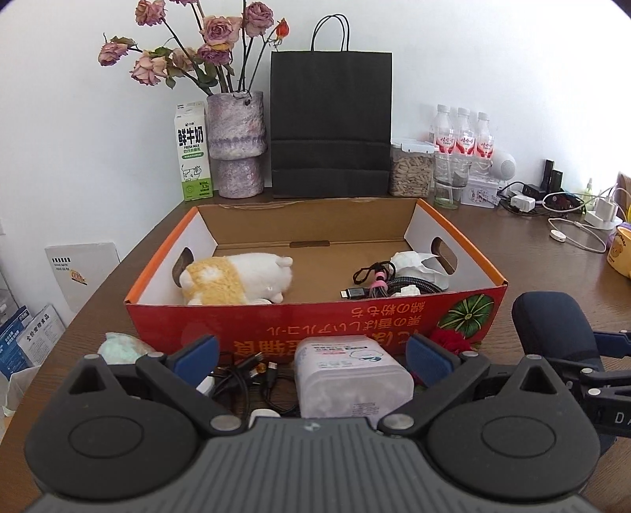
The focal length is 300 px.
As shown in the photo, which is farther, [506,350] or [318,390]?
[506,350]

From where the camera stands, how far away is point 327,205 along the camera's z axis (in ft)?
1.374

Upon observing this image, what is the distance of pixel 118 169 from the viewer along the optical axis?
2.353 ft

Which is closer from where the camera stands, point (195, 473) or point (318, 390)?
point (195, 473)

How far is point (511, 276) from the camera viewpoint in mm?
368

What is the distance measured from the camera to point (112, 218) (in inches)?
31.36

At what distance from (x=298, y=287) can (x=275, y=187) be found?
35.2 cm

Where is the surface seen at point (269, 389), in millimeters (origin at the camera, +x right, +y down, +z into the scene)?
(-36, 102, 225)

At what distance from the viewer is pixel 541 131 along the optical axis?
2.094 ft

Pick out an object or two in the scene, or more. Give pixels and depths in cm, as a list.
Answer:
- open red cardboard box [316,320]: 22.0 cm
- light plastic tub [351,375]: 15.1 cm
- plush toy [237,282]: 28.3 cm

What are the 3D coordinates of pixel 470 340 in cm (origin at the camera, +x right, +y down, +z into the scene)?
(15.7, 7.7, 25.8)

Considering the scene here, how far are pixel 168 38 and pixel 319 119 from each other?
0.484m

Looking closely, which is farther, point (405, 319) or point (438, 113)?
point (438, 113)

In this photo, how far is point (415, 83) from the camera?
613 millimetres

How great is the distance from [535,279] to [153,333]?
0.495 meters

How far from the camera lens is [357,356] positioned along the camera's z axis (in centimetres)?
17.5

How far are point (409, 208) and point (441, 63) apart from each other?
1.609 ft

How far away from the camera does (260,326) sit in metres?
0.220
